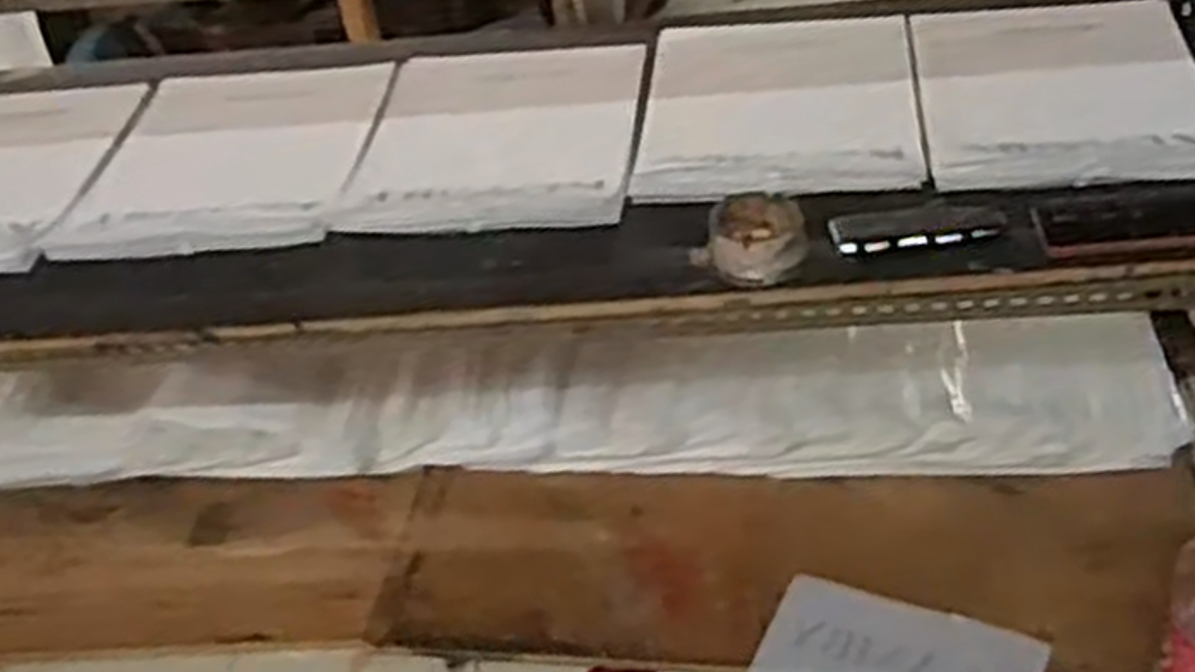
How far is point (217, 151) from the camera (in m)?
1.511
